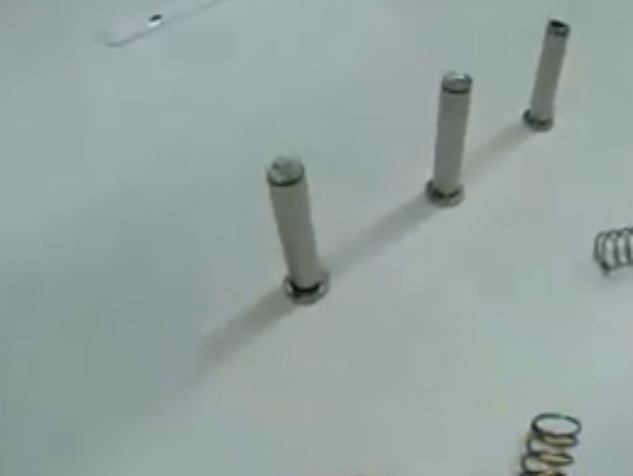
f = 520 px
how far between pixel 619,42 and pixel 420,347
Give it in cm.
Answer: Around 29.9 centimeters.
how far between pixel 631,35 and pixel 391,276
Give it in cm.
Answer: Around 30.2 centimeters.
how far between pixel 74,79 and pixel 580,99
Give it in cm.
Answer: Around 34.7 centimeters.
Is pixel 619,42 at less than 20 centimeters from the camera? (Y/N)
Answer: N.
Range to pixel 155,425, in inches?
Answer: That's 6.4 inches.
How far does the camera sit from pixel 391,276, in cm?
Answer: The camera is 19.4 centimeters from pixel 391,276.
